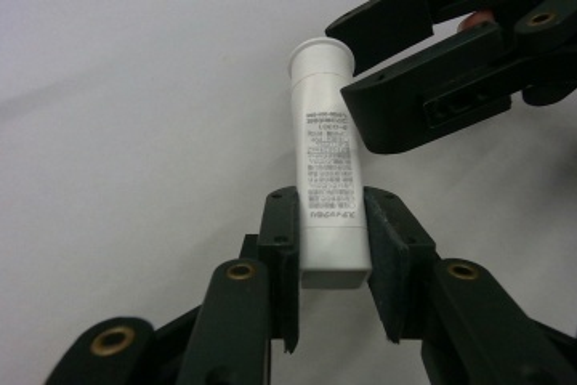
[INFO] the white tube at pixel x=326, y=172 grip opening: 1.6 centimeters
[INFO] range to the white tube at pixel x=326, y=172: 9.1 centimeters
